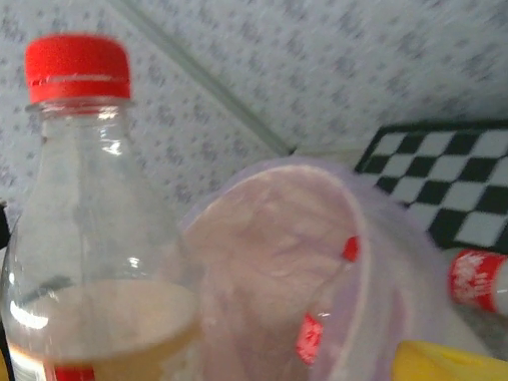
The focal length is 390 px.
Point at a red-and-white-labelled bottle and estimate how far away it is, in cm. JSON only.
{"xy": [311, 332], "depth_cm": 38.1}
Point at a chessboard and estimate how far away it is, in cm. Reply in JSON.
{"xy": [449, 171], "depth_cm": 52.0}
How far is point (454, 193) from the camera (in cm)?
49.8
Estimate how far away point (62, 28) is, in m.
0.74
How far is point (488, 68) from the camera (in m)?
0.49
